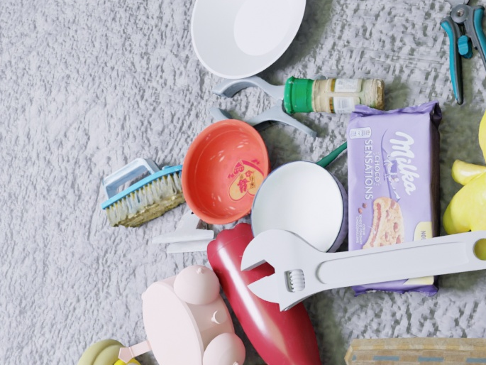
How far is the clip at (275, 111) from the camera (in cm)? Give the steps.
Edge pixels: (212, 113), (316, 133)
Actual span across the line of sight ≈ 13.1 cm
Span in the image = √((316 - 212)² + (133 - 113)²) = 106 px
Focal length ≈ 650 px
Depth = focal length · actual span / span in the image = 650 · 13.1 / 106 = 80.3 cm
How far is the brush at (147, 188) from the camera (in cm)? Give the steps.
Edge pixels: (103, 201), (184, 201)
Actual span across the line of sight ≈ 10.8 cm
Span in the image = 184 - 103 = 81 px
Depth = focal length · actual span / span in the image = 650 · 10.8 / 81 = 86.7 cm
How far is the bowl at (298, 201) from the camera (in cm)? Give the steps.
Edge pixels: (251, 209), (347, 209)
Actual span across the line of sight ≈ 10.7 cm
Span in the image = 347 - 251 = 96 px
Depth = focal length · actual span / span in the image = 650 · 10.7 / 96 = 72.4 cm
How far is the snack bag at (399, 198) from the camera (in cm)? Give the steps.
Edge pixels: (393, 110), (393, 291)
Actual span across the line of sight ≈ 19.0 cm
Span in the image = 291 - 110 = 181 px
Depth = focal length · actual span / span in the image = 650 · 19.0 / 181 = 68.2 cm
